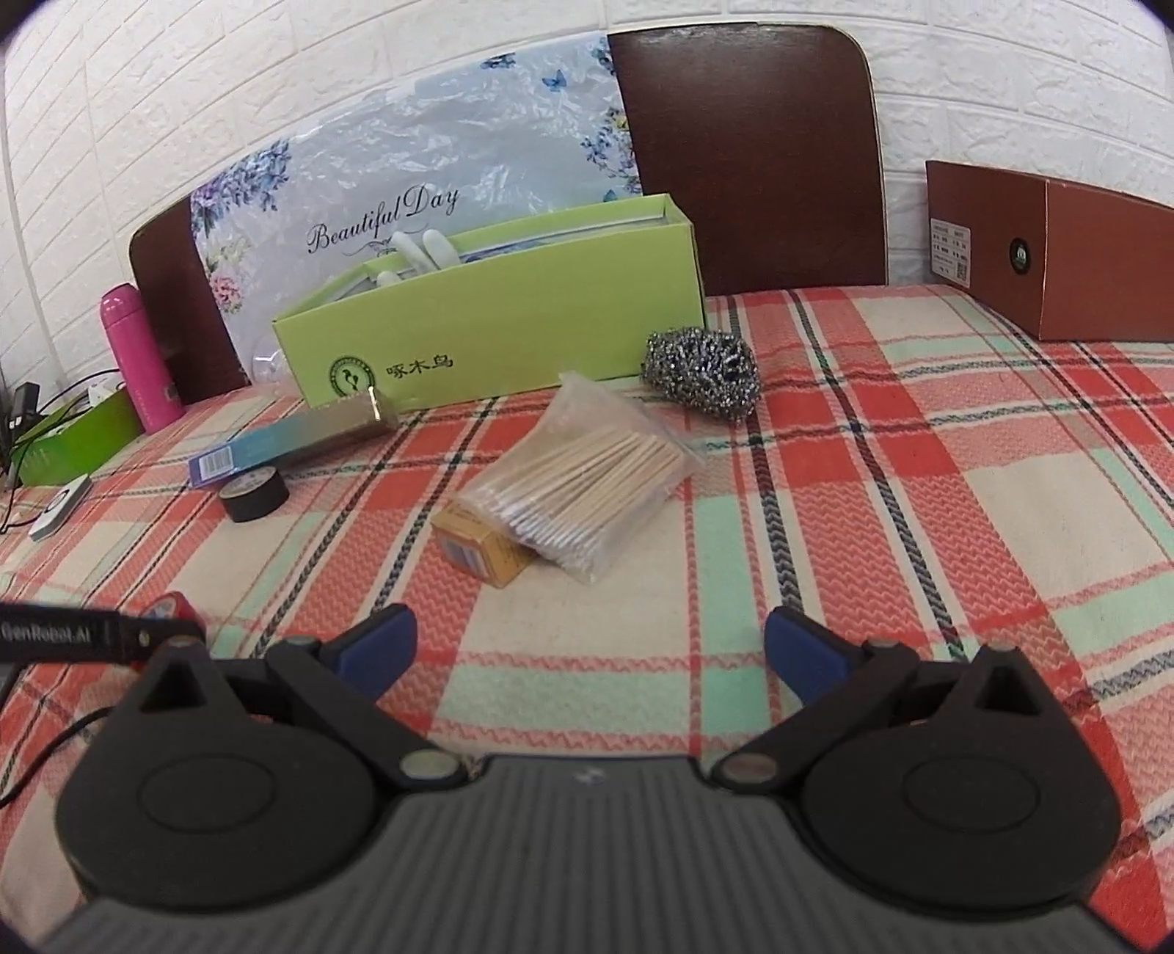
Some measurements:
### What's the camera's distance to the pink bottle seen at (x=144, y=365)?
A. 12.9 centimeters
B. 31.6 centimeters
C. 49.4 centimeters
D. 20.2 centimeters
C.

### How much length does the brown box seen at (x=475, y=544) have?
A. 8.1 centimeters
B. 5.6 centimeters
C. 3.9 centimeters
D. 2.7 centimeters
C.

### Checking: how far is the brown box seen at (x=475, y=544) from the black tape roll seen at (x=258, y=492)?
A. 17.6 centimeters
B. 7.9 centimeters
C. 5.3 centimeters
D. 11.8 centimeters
A.

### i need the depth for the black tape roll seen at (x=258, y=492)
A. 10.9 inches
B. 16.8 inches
A.

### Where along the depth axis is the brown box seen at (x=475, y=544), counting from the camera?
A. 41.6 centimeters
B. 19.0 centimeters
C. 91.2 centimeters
B.

